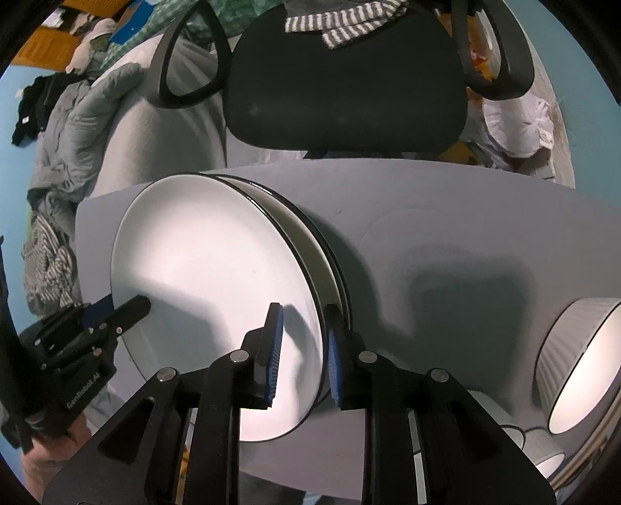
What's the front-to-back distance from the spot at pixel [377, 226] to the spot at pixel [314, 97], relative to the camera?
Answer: Around 213 millimetres, I think.
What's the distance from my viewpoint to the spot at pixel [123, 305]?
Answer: That's 134 millimetres.
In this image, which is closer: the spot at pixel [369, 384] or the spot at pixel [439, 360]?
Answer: Closer: the spot at pixel [369, 384]
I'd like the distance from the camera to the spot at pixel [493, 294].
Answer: 112 millimetres or so.
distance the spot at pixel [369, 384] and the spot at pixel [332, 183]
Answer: About 110 millimetres apart.
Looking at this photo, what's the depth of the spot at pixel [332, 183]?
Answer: Looks like 137 millimetres.
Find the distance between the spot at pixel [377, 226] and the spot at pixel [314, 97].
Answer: I get 327 millimetres.
